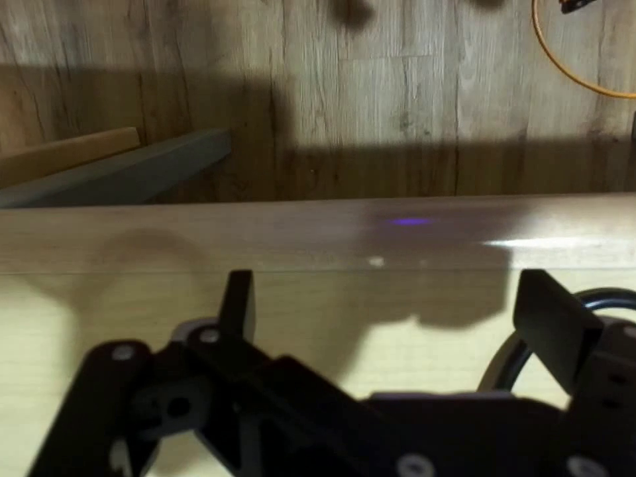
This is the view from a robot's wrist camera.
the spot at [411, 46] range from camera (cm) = 90
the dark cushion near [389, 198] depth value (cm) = Can't see any dark cushion
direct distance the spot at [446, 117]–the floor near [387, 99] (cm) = 12
